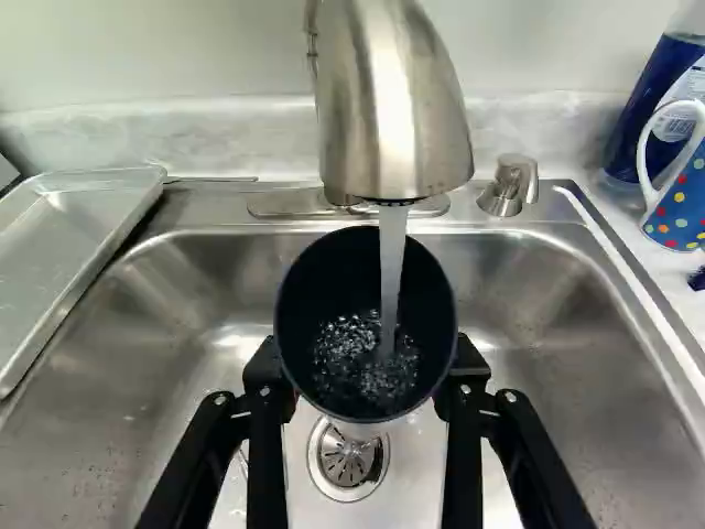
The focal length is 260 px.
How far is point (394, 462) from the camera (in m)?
0.347
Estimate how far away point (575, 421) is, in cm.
28.5
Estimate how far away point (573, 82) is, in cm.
31.8
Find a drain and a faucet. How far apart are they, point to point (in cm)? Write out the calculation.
Drain: pixel (346, 467), depth ≈ 35.0 cm
Faucet: pixel (394, 146), depth ≈ 7.7 cm
Difference across the image ≈ 29.9 cm
Depth difference = 35.0 - 7.7 = 27.3 cm
Distance = √(difference across the image² + depth difference²) = √(29.9² + 27.3²) = 40.5 cm
